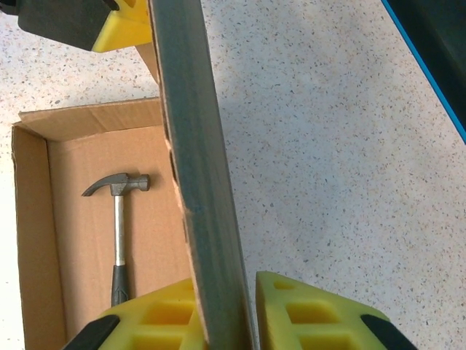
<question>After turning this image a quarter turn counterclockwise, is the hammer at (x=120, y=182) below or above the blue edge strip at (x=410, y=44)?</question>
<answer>Below</answer>
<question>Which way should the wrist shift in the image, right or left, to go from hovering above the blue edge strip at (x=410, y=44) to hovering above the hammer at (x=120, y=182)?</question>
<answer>Left</answer>
